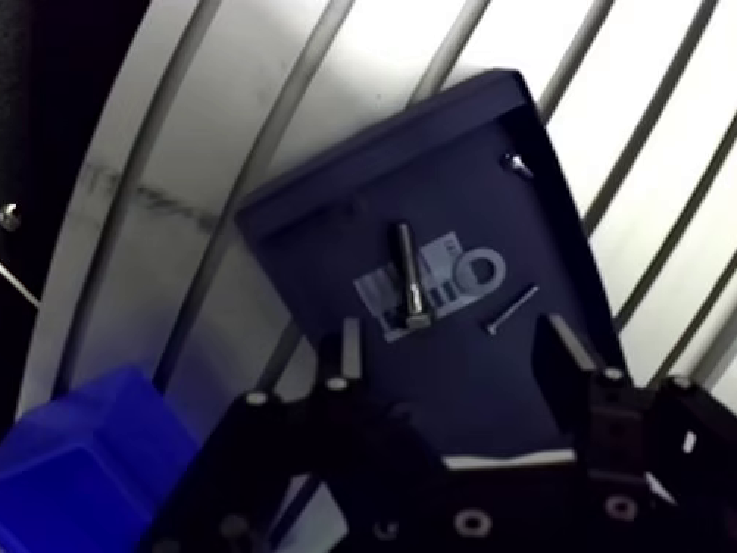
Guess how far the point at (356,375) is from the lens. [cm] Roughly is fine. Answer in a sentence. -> The range from the camera to the point at (356,375) is 14 centimeters.
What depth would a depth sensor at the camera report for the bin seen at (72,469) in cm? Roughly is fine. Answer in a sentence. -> The estimated depth of the bin seen at (72,469) from the camera is 28 centimeters.
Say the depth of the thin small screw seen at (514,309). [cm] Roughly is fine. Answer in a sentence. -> From where the picture was taken, the thin small screw seen at (514,309) is about 26 centimeters away.
